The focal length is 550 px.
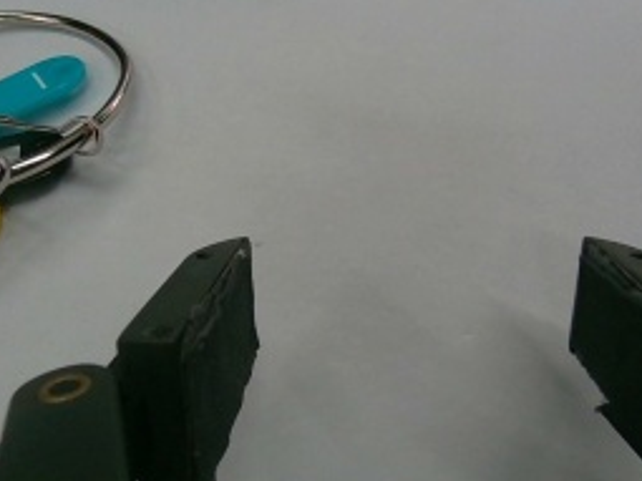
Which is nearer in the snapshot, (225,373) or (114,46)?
(225,373)

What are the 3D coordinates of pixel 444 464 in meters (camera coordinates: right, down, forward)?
(0.024, 0.044, 0.104)

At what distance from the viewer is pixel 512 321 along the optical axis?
11.7 centimetres

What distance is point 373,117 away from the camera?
14.9 centimetres

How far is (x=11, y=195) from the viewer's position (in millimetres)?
148

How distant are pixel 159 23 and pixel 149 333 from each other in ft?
0.458

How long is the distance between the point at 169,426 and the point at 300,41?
0.131 meters

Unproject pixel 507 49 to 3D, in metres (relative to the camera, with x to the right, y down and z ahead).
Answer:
(0.055, -0.056, 0.156)

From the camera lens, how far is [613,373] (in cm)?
7.9

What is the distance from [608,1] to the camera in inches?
6.37

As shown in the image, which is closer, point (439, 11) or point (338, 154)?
point (338, 154)

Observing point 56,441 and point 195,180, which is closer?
point 56,441

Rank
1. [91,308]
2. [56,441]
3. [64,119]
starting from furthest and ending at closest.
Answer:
1. [64,119]
2. [91,308]
3. [56,441]

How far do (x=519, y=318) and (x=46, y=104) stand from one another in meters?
0.137

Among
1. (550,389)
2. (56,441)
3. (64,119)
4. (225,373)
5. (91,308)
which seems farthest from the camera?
(64,119)

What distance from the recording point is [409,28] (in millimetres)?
164

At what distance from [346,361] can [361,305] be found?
0.013m

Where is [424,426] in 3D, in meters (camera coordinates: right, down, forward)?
(0.021, 0.037, 0.108)

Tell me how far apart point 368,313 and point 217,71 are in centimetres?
8.7

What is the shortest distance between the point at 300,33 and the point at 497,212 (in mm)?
83

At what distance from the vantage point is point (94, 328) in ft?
0.416

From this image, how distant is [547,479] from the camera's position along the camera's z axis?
0.101 meters

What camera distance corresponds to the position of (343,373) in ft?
0.379
